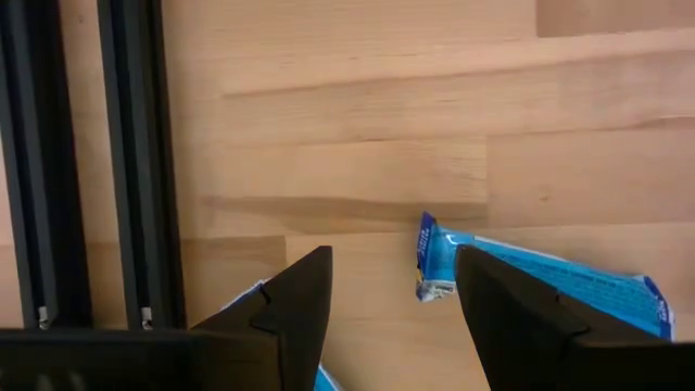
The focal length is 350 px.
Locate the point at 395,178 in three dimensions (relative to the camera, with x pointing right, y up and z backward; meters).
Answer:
(0.023, 0.010, -0.179)

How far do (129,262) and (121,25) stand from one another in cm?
11.4

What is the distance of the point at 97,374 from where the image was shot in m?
0.04

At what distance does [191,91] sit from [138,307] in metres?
0.11

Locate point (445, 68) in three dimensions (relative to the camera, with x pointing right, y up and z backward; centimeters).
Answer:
(4.8, 6.5, -17.6)

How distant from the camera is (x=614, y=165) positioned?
17.9 centimetres

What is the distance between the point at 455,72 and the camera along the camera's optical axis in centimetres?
17.6

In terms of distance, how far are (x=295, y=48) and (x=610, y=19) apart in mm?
158

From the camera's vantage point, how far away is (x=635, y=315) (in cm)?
15.4

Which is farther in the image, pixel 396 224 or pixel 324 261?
pixel 396 224

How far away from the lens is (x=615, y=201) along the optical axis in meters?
0.18

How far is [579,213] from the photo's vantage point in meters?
0.18

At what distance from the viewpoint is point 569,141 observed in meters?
0.18

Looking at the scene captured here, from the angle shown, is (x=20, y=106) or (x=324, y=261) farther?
(x=20, y=106)

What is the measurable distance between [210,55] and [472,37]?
0.13m

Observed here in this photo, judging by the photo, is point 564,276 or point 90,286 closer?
point 564,276

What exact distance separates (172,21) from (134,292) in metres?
0.14

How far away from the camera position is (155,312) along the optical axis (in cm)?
17.5

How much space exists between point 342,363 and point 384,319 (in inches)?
1.29

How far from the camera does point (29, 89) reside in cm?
16.3

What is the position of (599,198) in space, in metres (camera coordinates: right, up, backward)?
(0.129, 0.001, -0.180)

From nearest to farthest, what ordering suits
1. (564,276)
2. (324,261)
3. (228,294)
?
(324,261), (564,276), (228,294)

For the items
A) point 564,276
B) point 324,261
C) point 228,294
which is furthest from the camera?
point 228,294
